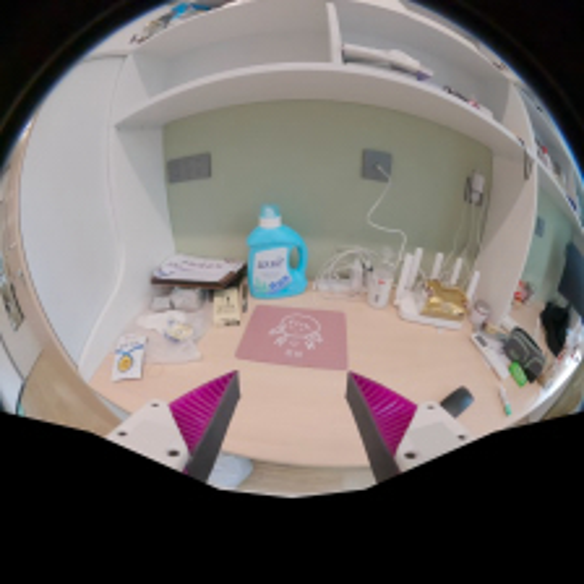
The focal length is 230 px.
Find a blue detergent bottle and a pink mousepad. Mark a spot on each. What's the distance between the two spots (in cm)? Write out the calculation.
Blue detergent bottle: at (269, 275), depth ≈ 65.9 cm
Pink mousepad: at (298, 337), depth ≈ 56.5 cm
Difference across the image ≈ 18.2 cm
Depth difference = 65.9 - 56.5 = 9.4 cm
Total distance = √(difference across the image² + depth difference²) = √(18.2² + 9.4²) = 20.5 cm
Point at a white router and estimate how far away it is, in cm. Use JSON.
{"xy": [405, 306], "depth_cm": 62.1}
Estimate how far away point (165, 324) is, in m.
0.53
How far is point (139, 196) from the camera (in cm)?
54.4
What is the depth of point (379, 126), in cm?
49.7
